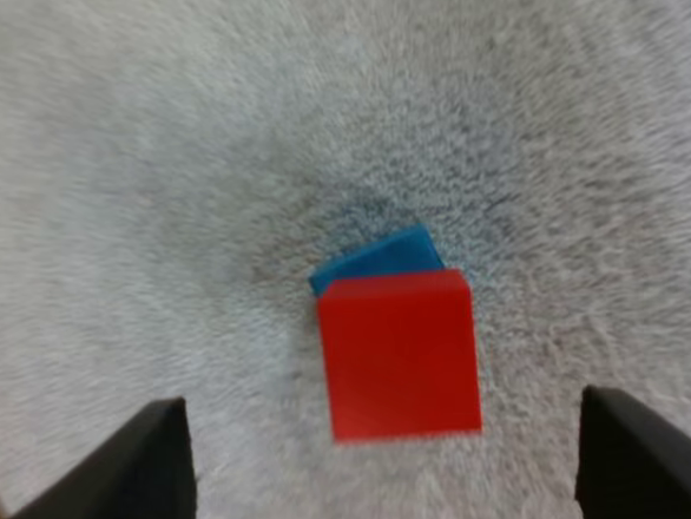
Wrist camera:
range to the blue cube at (379, 261): 202 mm
estimated depth of the red cube at (401, 354): 175 mm
the red cube at (401, 354) ↔ the blue cube at (379, 261) distance: 36 mm
distance between the surface at (178, 365) and the surface at (54, 446): 53 mm
the surface at (459, 31) depth: 227 mm
the surface at (20, 230) distance from lens: 244 mm
